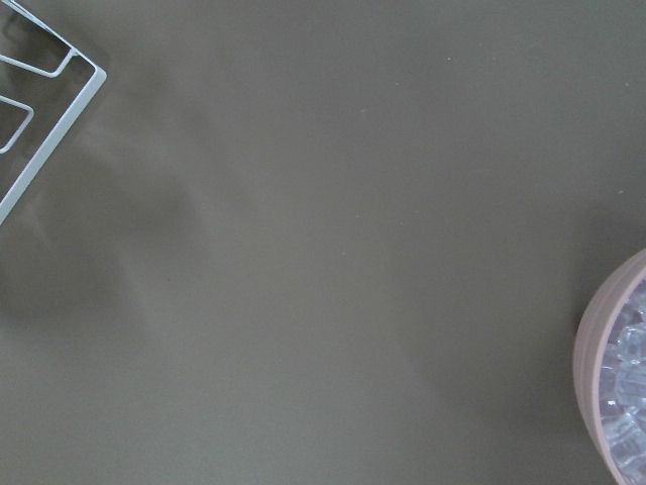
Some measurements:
Pixel [206, 297] — depth (centimetres)? No need to be exact. Tell me briefly. Answer: Seen from the camera, pixel [206, 297] lies at a depth of 36 centimetres.
Pixel [280, 435] — depth (centimetres)? No need to be exact. Tell me briefly. Answer: Seen from the camera, pixel [280, 435] lies at a depth of 36 centimetres.
Pixel [602, 330] — depth (centimetres)? No need to be exact. Tell me briefly. Answer: Seen from the camera, pixel [602, 330] lies at a depth of 26 centimetres.
Pixel [59, 56] — depth (centimetres)? No need to be exact. Tell me briefly. Answer: Seen from the camera, pixel [59, 56] lies at a depth of 36 centimetres.
Pixel [526, 189] — depth (centimetres)? No need to be exact. Tell me briefly. Answer: Seen from the camera, pixel [526, 189] lies at a depth of 35 centimetres.
Pixel [522, 41] — depth (centimetres)? No need to be exact. Tell me briefly. Answer: Seen from the camera, pixel [522, 41] lies at a depth of 35 centimetres.
Is pixel [608, 322] in excess of 50 centimetres from the lens? Answer: no
Let me check the distance from pixel [608, 322] to pixel [206, 297]. [centimetres] No need to be exact. Tell me briefly. Answer: Taking depth into account, pixel [608, 322] and pixel [206, 297] are 27 centimetres apart.
